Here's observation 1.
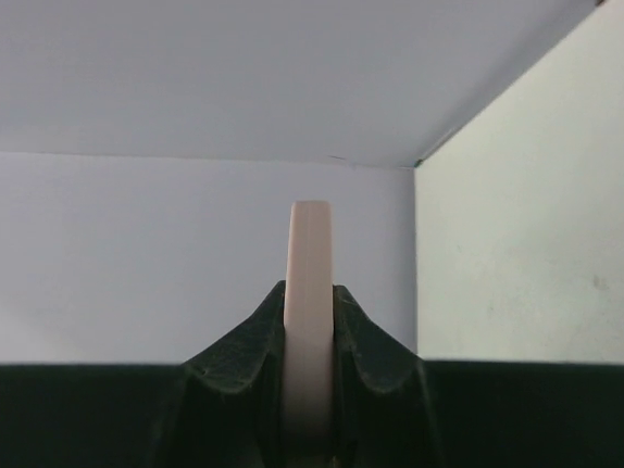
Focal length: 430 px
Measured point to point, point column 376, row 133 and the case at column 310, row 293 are sixty-nine centimetres apart.
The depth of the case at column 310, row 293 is eleven centimetres.
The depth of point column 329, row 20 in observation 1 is forty-six centimetres.
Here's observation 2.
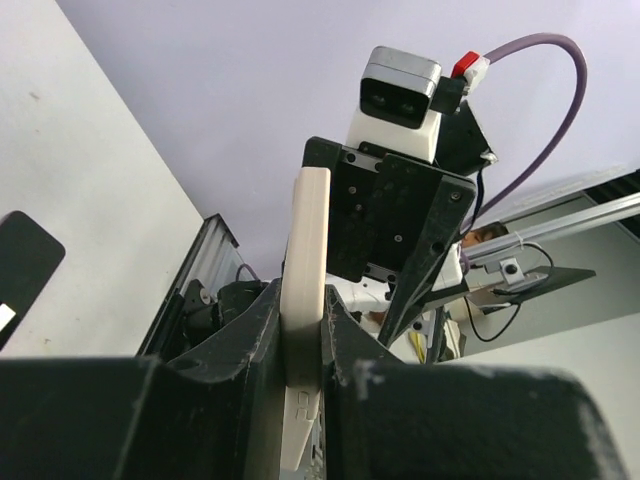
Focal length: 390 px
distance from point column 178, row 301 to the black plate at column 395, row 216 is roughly forty-seven centimetres
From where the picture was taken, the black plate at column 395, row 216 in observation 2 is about twenty-six centimetres away.
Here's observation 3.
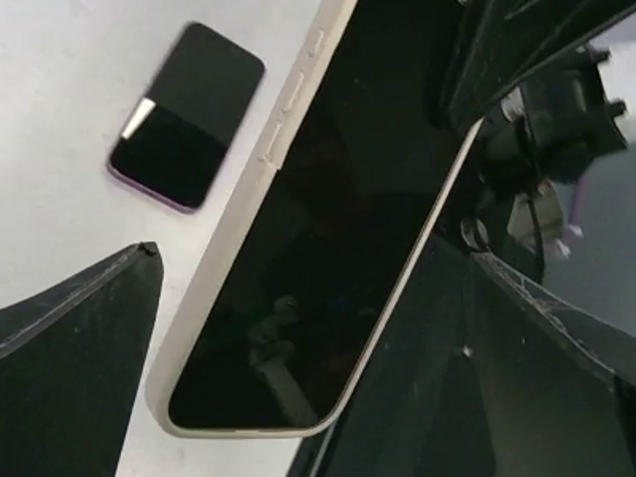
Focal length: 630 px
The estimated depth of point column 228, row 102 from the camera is forty-six centimetres.
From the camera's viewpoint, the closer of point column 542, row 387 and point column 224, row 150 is point column 542, row 387.
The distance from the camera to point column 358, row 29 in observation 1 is forty-eight centimetres.
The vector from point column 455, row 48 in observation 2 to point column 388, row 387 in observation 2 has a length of eighty-one centimetres.
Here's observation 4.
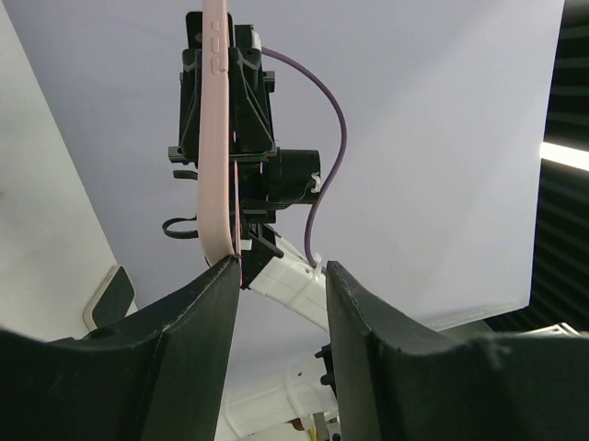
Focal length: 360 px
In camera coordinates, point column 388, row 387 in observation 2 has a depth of three centimetres.
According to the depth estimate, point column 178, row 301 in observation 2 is sixty-three centimetres from the camera.
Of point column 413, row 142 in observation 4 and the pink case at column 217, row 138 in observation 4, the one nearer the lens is the pink case at column 217, row 138 in observation 4.
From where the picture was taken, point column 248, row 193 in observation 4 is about thirty-six centimetres away.
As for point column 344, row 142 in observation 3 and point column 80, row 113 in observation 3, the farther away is point column 80, row 113 in observation 3.
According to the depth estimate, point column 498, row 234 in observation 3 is fifty-five centimetres from the camera.
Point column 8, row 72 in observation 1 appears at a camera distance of fifty-six centimetres.
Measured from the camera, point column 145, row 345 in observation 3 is fourteen centimetres away.
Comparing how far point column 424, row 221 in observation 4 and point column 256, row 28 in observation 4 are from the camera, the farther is point column 424, row 221 in observation 4.
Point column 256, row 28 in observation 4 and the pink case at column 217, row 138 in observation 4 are fifty-three centimetres apart.
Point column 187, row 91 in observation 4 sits twenty-seven centimetres from the camera.
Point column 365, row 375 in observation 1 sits seven centimetres from the camera.
